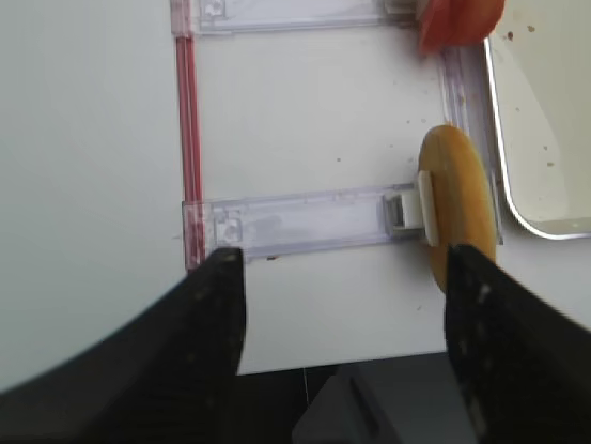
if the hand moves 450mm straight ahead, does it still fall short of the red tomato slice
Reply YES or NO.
NO
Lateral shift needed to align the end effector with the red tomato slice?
68mm to the right
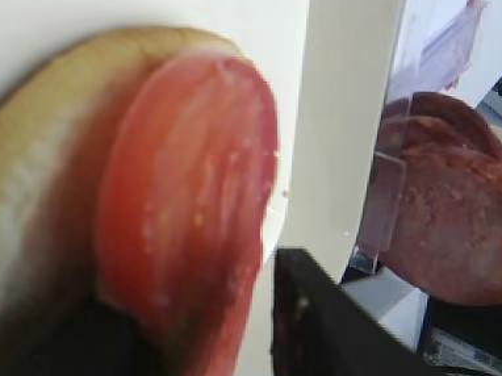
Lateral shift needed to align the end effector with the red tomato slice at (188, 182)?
5mm to the left
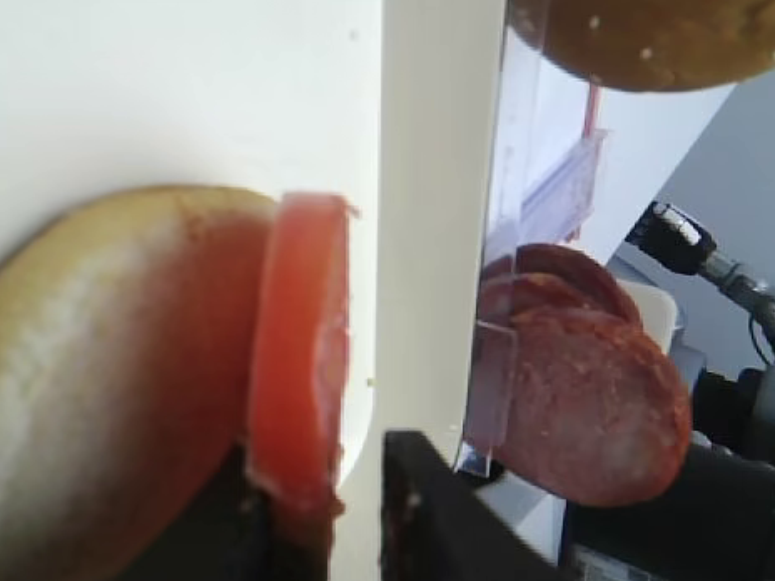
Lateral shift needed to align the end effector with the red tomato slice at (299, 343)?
5mm to the left
